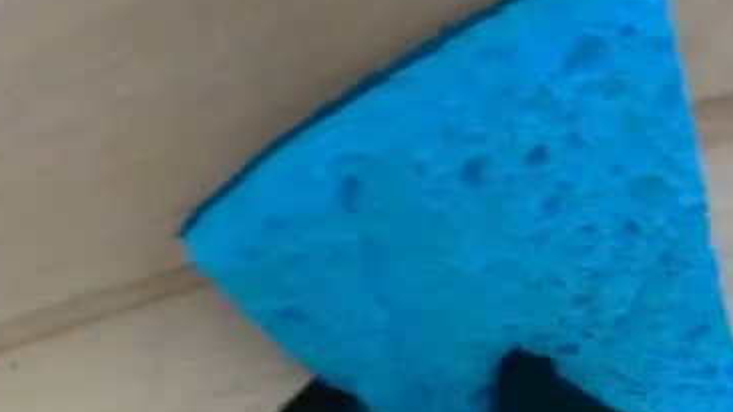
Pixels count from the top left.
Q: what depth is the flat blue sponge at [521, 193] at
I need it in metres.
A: It's about 0.087m away.
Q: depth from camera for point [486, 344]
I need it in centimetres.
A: Close to 9.6cm.
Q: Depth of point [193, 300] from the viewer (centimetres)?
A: It's roughly 9.0cm from the lens.
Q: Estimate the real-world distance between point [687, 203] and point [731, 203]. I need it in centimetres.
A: About 0.8cm, straight-line.
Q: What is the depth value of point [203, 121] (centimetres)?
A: About 8.1cm from the camera.
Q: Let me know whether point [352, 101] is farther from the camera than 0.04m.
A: yes
